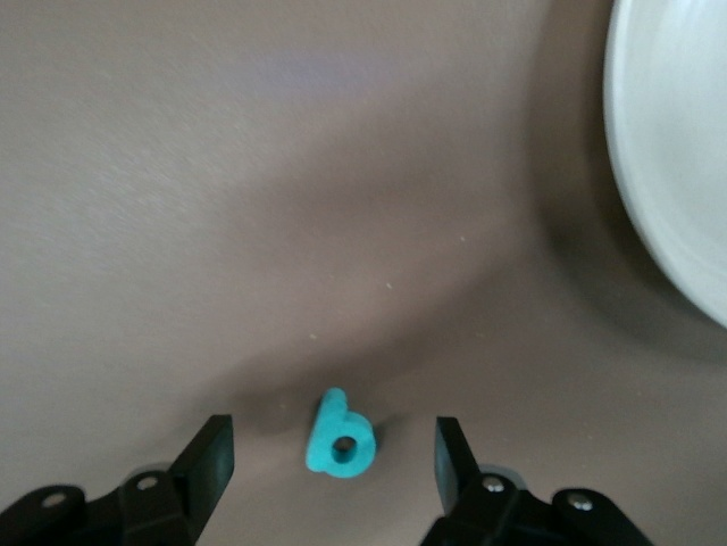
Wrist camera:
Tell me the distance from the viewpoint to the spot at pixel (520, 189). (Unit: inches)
Around 6.3in.
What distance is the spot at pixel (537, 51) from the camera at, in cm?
The camera is 15.0cm from the spot at pixel (537, 51).
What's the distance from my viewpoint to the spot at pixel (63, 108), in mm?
It's 143mm away.
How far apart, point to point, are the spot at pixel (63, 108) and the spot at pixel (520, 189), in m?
I'd say 0.159m.
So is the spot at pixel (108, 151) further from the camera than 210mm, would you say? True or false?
false
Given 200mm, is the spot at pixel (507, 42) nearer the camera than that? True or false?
true
